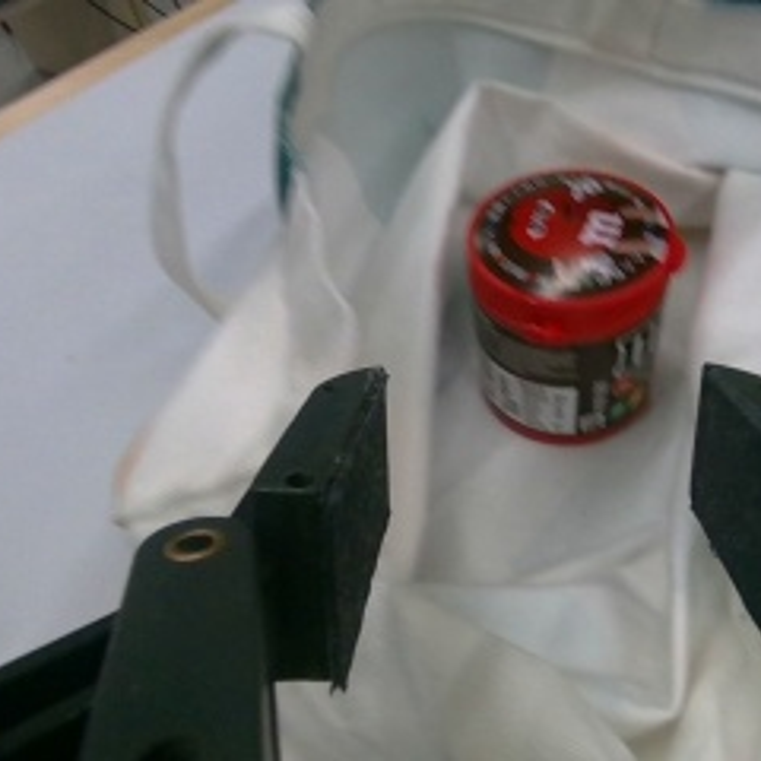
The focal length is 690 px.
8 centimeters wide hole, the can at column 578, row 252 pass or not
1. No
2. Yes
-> 2.
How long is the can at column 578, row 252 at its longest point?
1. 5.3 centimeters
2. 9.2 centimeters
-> 2.
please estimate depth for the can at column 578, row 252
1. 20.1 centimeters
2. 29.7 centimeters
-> 1.
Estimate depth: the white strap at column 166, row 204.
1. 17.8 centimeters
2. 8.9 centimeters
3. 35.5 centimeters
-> 3.
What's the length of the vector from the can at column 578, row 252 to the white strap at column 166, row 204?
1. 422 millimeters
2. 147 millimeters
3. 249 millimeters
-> 3.
